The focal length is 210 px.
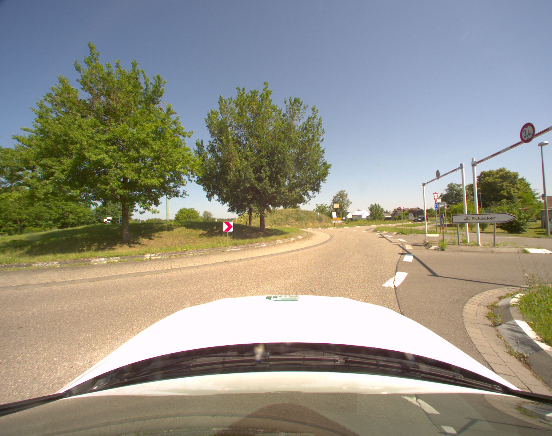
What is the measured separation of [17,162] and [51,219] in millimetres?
41873

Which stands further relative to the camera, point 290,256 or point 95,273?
point 290,256

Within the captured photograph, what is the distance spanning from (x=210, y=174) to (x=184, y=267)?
26.6 ft

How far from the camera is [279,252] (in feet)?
28.8

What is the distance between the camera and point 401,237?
46.6 ft

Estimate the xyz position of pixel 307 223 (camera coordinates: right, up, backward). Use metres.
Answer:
(6.14, -1.40, -45.58)

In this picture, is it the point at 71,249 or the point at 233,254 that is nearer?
the point at 233,254

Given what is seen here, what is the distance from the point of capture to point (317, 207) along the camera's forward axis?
234 feet

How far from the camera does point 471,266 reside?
6083 mm

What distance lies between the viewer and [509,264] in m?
6.20

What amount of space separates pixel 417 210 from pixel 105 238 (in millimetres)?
77513

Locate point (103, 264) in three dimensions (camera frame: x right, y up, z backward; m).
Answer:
(-5.81, -1.56, -6.80)

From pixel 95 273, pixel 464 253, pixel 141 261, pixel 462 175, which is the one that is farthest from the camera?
pixel 462 175

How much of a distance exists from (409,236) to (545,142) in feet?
33.7

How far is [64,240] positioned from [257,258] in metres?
10.3

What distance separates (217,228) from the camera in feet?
47.8

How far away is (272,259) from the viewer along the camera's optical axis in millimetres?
7584

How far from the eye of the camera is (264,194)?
1329cm

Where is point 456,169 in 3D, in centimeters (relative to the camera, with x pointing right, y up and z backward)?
(914, 242, -1071)

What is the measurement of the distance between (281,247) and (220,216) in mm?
3498

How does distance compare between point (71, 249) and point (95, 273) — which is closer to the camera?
point (95, 273)

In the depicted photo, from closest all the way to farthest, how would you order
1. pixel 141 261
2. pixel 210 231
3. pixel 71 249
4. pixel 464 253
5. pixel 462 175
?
pixel 141 261
pixel 464 253
pixel 71 249
pixel 462 175
pixel 210 231

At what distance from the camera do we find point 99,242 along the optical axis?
1016cm
